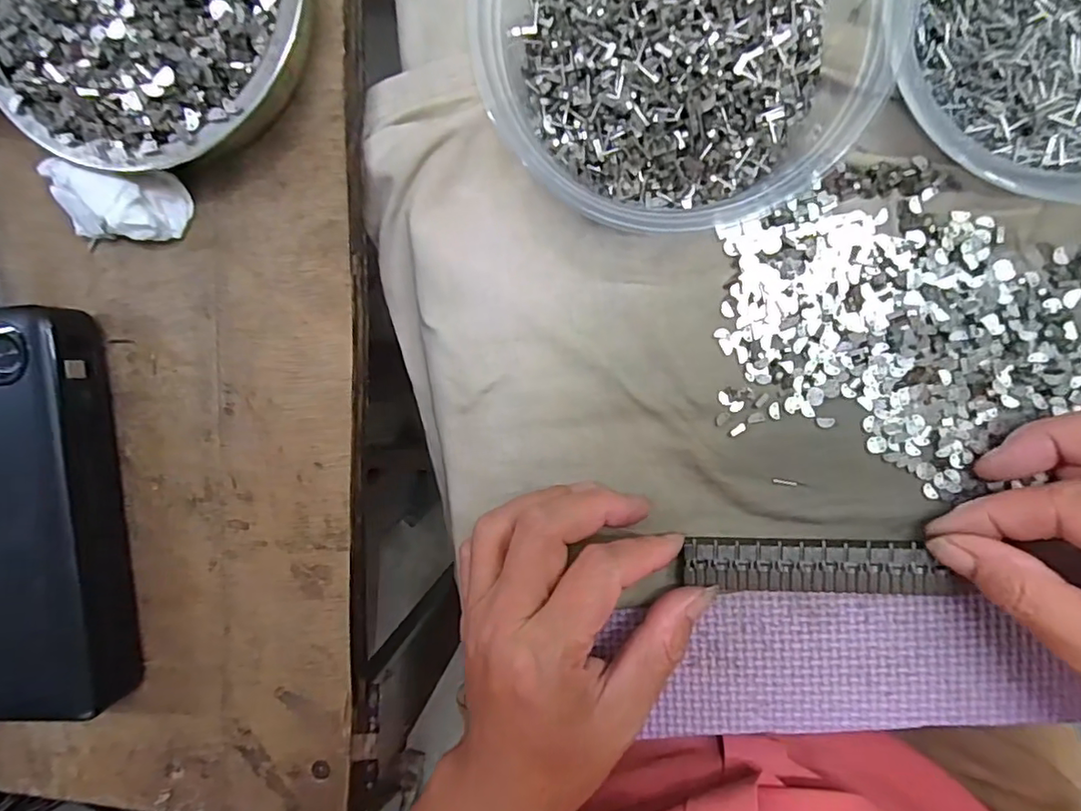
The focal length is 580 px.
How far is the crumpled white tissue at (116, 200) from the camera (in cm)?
20.9
